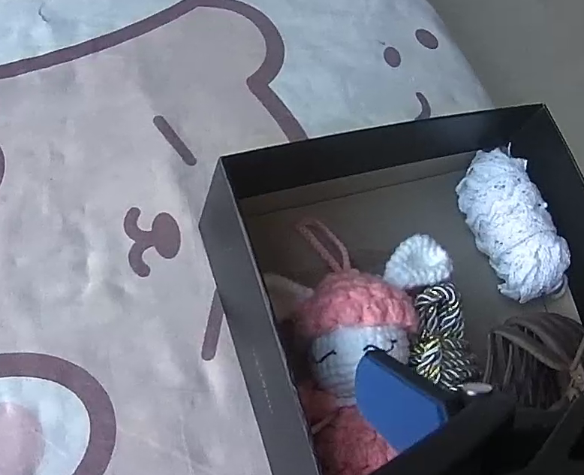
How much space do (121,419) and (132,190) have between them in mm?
118

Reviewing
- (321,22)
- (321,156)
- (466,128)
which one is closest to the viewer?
(321,156)

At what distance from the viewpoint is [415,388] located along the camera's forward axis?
0.115 metres

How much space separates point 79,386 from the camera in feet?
0.787

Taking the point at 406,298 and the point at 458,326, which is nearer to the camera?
the point at 406,298

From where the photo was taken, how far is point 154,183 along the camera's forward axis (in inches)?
11.36

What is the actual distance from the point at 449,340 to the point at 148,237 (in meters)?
0.157

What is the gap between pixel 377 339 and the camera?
23.1 cm

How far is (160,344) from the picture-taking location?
258 mm

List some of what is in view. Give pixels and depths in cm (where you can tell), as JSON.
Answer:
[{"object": "black box", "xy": [224, 203], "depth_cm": 23.1}, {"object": "pink crochet doll", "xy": [352, 339], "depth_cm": 23.1}, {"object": "black-and-white cord", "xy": [442, 331]}, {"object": "bear-print sheet", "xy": [21, 97], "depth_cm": 28.8}]

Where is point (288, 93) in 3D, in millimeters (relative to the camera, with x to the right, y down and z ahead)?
(0, -87, 336)

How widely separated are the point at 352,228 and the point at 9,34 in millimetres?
242

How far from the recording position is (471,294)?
31.5cm

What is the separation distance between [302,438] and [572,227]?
0.202 m

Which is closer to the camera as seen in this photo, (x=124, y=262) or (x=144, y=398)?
(x=144, y=398)

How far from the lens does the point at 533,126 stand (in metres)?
0.308

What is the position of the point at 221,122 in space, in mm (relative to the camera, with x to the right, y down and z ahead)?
(-40, -66, 314)

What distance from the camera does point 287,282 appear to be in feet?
0.845
